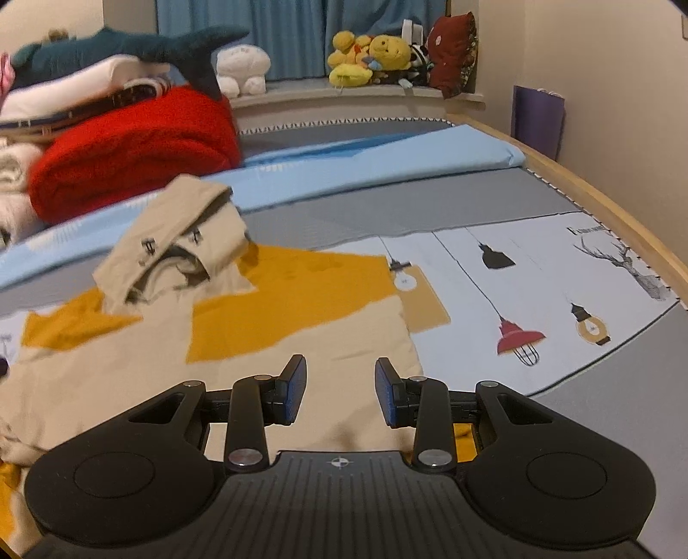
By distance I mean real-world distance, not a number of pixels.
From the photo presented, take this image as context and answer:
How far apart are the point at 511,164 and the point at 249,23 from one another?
61.49 inches

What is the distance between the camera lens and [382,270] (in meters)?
0.409

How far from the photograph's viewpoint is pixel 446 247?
494mm

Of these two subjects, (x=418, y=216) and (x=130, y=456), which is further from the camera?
(x=418, y=216)

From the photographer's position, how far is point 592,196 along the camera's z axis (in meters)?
0.570

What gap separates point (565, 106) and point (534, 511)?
142.8 cm

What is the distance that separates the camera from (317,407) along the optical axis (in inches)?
10.72

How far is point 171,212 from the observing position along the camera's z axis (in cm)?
50.0

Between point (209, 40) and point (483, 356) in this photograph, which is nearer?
point (483, 356)

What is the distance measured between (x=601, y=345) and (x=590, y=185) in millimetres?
536

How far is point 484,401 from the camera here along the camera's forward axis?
0.252 feet

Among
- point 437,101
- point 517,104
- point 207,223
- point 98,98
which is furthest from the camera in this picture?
point 437,101

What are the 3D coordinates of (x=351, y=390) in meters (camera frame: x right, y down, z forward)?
(0.010, 0.092, 0.279)

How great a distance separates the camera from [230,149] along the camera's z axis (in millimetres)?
682

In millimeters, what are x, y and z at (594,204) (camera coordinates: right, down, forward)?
(602, -200, 566)

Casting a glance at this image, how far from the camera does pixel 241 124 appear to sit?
42.48 inches

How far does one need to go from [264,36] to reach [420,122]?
106.7 centimetres

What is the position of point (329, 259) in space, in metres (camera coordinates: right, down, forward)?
(-0.016, -0.041, 0.454)

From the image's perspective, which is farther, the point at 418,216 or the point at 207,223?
the point at 418,216

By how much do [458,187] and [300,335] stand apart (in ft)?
1.755

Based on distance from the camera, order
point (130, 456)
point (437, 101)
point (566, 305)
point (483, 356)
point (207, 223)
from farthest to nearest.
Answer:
point (437, 101), point (207, 223), point (566, 305), point (483, 356), point (130, 456)

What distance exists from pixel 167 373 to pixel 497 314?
400 mm

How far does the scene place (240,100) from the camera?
1.015m
